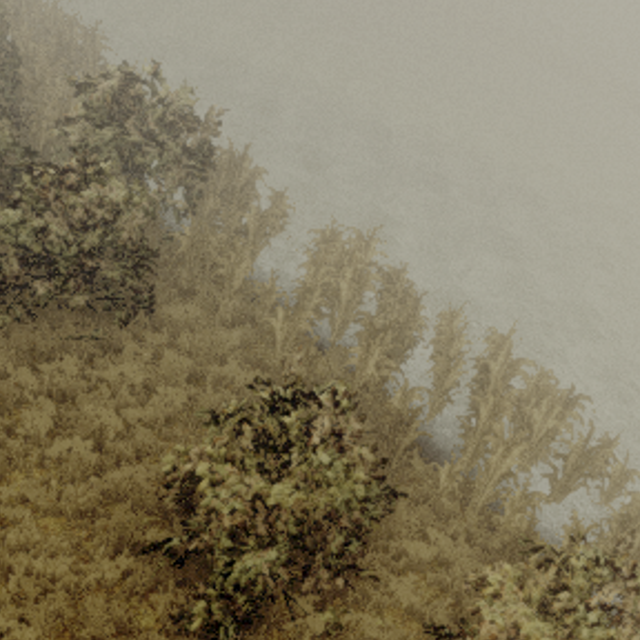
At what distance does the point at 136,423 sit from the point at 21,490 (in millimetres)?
2335

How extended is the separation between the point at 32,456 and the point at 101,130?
7.23 meters

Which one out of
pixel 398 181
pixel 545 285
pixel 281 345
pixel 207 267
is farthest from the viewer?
pixel 398 181

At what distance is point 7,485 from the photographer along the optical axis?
1001 centimetres

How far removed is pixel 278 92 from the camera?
33207mm

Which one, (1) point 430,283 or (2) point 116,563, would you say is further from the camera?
(1) point 430,283

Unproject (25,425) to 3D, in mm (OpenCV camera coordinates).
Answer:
(-4030, 1582, 10767)

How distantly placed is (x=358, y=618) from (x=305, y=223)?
14404mm

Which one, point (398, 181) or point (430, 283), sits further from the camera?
point (398, 181)

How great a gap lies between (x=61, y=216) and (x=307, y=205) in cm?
1097

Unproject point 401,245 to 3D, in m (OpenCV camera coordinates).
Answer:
(2.55, -2.09, 22.04)

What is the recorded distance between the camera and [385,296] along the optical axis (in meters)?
15.7

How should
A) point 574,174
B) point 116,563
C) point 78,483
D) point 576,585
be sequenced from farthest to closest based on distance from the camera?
1. point 574,174
2. point 78,483
3. point 116,563
4. point 576,585

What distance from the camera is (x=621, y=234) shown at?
3063cm

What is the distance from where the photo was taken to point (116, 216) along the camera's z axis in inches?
482

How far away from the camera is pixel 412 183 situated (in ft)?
90.7

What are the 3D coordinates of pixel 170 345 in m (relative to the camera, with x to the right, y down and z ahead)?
(-2.61, 0.58, 13.81)

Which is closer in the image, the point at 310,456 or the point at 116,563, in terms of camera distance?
the point at 310,456

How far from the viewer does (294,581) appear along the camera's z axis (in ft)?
29.5
